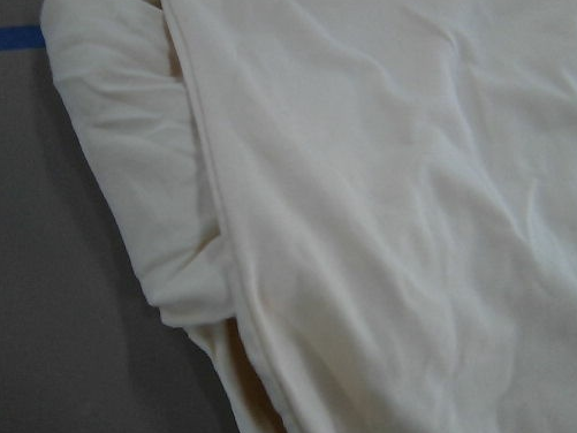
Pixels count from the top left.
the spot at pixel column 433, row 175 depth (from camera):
187 mm
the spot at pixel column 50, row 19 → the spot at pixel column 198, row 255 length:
95 mm
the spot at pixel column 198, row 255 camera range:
152 mm
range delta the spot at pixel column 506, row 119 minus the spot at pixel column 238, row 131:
47 mm
